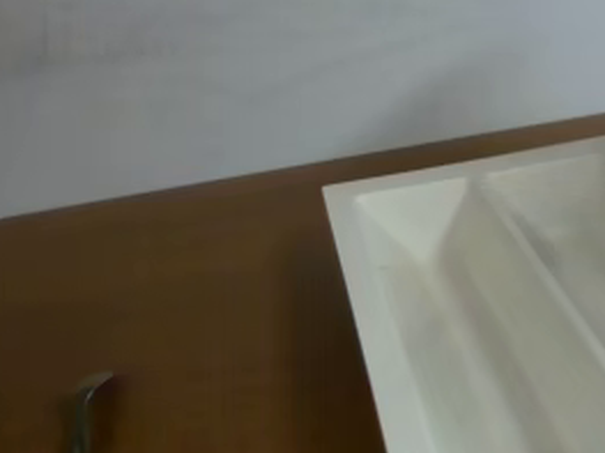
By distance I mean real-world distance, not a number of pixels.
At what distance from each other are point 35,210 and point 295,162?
0.213 m

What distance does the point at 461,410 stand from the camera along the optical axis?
340 mm

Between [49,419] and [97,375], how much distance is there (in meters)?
0.034

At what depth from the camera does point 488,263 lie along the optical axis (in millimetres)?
416

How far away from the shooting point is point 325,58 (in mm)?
580

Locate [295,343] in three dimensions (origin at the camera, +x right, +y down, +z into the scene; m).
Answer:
(-0.003, 0.064, 0.404)

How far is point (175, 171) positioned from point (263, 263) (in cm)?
16.0

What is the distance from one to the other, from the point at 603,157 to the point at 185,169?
32.0 centimetres

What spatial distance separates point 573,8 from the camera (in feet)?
1.901

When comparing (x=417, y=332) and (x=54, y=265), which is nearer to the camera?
(x=417, y=332)

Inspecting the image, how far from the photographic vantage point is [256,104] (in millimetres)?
590

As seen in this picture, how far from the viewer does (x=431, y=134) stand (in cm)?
61.4

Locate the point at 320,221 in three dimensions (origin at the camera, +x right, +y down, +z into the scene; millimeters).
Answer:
(13, -3, 520)

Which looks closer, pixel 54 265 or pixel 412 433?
pixel 412 433

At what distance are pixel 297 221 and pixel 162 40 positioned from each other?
173mm

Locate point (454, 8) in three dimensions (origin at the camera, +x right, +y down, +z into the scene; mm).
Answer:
(117, -167, 571)

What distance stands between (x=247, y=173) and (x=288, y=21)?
0.125 metres

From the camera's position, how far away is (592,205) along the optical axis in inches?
17.71

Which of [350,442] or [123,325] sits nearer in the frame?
[350,442]

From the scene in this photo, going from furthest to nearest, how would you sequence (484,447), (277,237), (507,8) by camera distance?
(507,8), (277,237), (484,447)

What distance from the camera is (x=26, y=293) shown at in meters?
0.499

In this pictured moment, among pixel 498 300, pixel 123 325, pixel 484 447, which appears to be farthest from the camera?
pixel 123 325

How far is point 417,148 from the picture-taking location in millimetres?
613
